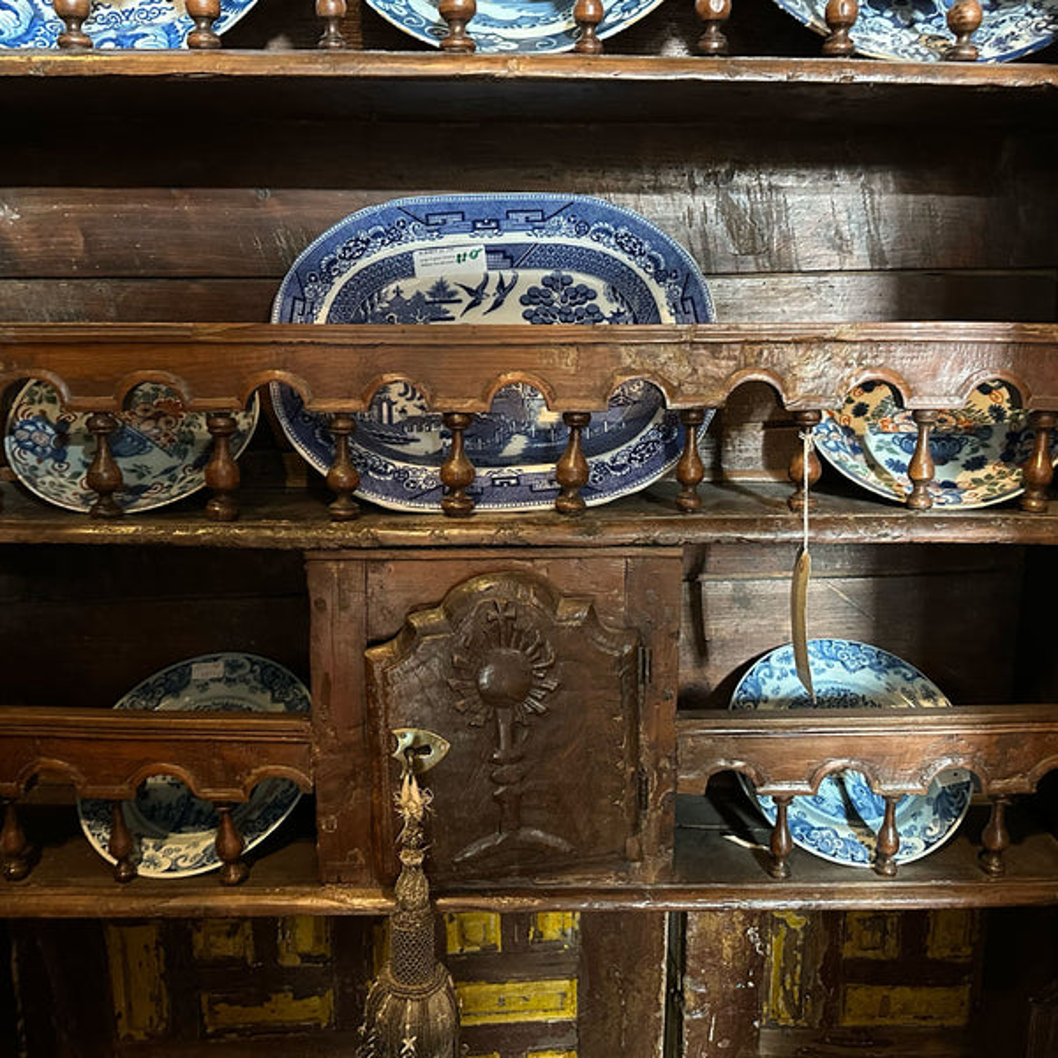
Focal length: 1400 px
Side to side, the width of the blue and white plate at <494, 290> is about 0.39 m.
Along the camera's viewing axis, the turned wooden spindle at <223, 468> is 1.16 m out.
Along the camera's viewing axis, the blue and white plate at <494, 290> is 1.29 m out.
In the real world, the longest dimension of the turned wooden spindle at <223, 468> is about 0.09 m.
